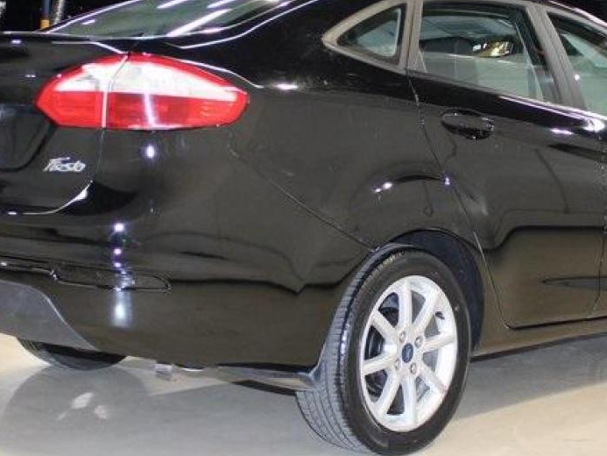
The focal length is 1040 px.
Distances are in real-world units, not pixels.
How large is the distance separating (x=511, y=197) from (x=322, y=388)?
0.86 metres

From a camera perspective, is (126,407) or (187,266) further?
(126,407)

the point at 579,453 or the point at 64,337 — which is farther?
the point at 579,453

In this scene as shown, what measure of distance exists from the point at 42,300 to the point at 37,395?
118 cm

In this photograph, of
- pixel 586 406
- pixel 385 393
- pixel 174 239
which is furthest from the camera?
pixel 586 406

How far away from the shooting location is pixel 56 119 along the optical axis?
2517mm

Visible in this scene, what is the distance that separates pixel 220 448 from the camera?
10.0ft

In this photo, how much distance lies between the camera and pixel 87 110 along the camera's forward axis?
2473mm

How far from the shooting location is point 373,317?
2.86 meters

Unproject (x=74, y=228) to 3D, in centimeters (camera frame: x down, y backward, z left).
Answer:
(0, -245, 54)

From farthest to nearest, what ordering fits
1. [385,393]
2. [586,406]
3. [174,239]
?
[586,406]
[385,393]
[174,239]

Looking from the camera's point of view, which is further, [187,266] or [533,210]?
[533,210]

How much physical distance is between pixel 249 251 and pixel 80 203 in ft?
1.39

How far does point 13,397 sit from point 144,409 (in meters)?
0.46

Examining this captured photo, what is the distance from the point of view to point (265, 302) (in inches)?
102

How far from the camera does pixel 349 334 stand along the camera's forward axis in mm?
2769

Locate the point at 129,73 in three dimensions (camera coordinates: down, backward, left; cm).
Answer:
(-37, -245, 42)

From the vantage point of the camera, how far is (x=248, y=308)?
8.40 feet

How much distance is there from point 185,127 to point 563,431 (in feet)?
5.50

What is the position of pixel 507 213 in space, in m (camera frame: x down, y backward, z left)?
(-0.05, -3.16, -0.61)

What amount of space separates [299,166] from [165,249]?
16.6 inches

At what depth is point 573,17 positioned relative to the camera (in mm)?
3665

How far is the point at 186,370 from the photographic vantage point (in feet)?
8.91
